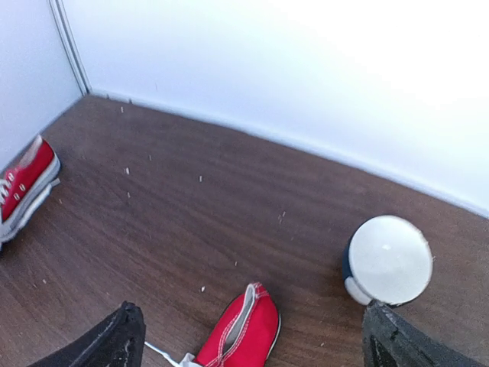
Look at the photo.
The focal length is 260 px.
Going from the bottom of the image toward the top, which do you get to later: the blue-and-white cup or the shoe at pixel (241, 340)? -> the blue-and-white cup
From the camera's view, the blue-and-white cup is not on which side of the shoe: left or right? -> left
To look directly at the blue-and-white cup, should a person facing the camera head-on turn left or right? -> left
